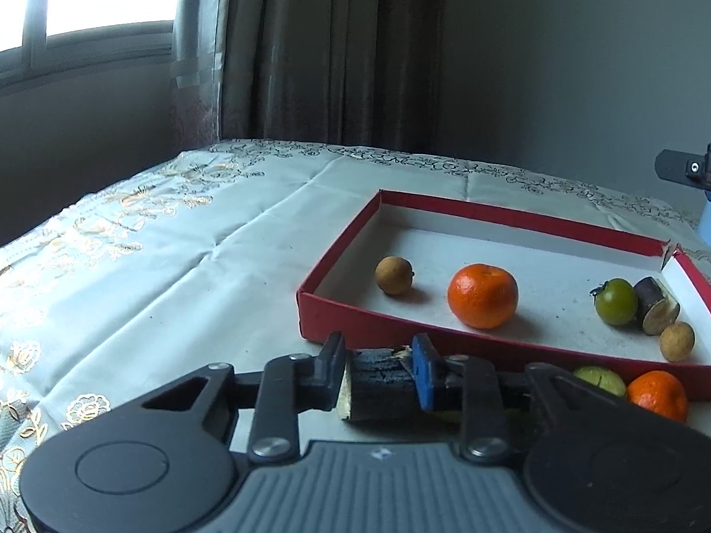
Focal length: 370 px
> If the green tomato seen at (614, 298) were dragged vertically to the bottom of the photo, would the bottom-right quarter contain it?
yes
> Nudging the green tomato seen at (614, 298) so it sits nearer the image's vertical centre line means moving it which way, left or right?
left
